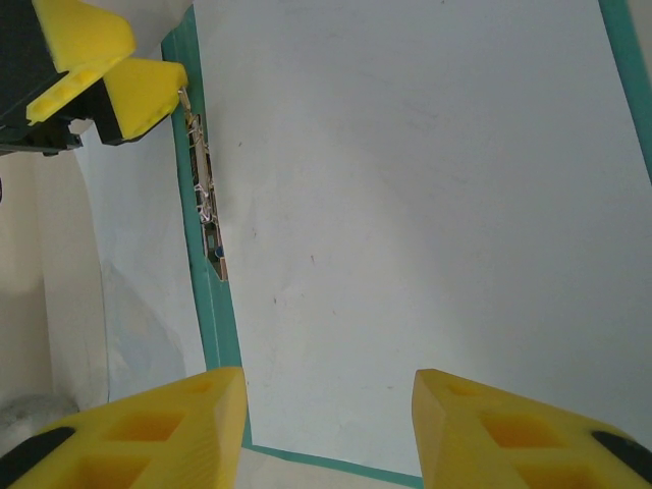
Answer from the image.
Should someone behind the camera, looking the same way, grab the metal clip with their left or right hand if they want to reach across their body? Right
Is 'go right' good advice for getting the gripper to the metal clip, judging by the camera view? No
